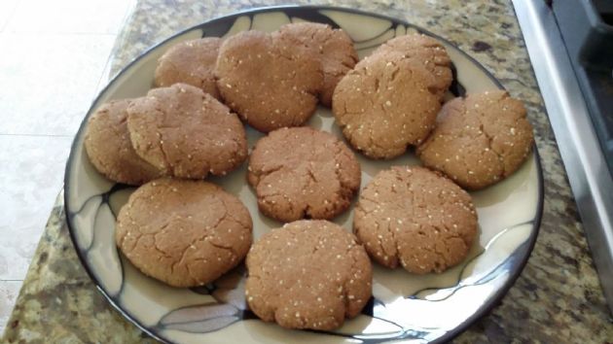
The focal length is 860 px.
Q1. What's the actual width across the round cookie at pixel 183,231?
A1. 7.4 centimetres

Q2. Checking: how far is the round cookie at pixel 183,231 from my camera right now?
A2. 46.8 centimetres

